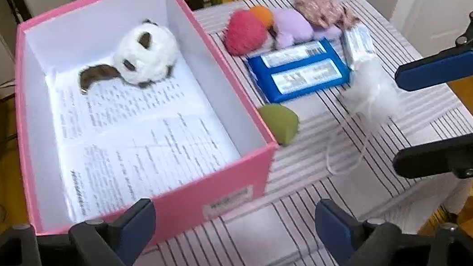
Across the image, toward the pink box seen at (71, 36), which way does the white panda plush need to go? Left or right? left
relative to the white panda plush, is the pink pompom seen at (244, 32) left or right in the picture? right
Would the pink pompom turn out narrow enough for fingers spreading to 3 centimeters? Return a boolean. false
